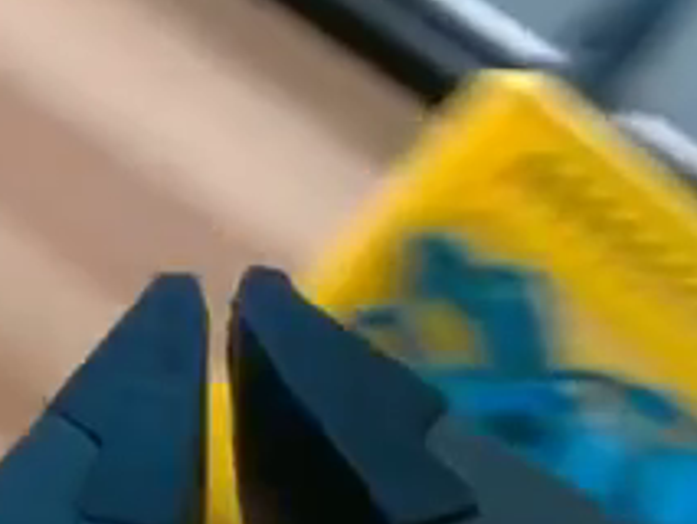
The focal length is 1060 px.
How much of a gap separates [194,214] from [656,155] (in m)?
0.12

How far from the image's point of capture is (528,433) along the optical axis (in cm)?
23.7

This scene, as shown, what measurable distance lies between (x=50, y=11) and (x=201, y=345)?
207mm

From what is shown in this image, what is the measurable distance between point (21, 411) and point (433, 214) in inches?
4.11

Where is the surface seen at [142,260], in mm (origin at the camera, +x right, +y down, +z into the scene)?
(-49, 0, 251)

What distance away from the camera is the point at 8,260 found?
9.40 inches

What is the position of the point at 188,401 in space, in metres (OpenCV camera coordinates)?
(-0.011, 0.010, 0.075)

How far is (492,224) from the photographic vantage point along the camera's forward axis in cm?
26.5

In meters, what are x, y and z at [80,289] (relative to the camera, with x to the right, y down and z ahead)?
(-0.062, 0.007, 0.243)

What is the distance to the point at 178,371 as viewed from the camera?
0.08 metres

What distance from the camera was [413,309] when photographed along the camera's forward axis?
10.33 inches

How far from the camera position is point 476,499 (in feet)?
0.22

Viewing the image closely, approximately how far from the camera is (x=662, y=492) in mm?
238

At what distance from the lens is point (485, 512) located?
65 mm

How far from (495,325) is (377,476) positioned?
0.633ft

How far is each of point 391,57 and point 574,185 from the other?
0.225ft

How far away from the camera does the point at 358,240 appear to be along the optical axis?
8.21 inches

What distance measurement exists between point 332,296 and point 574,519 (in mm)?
152
